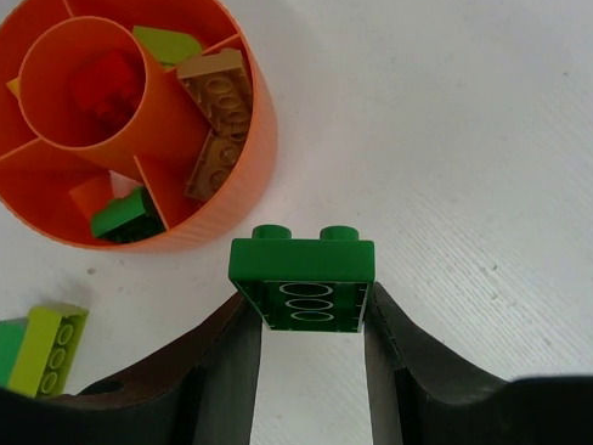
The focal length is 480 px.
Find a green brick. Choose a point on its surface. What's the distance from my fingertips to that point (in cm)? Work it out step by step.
Where the fingertips would meet: at (313, 294), depth ≈ 14.9 cm
Green brick: at (54, 332), depth ≈ 29.7 cm
Forward = object depth - fingertip depth = 29.7 - 14.9 = 14.8 cm
Right of the fingertips ≈ -16.7 cm
Down from the fingertips ≈ 4.3 cm
Total distance = sqrt(forward^2 + right^2 + down^2) = sqrt(14.8^2 + (-16.7)^2 + 4.3^2) = 22.7 cm
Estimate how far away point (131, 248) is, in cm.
23.1
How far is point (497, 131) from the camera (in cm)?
31.9
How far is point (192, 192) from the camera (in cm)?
28.5
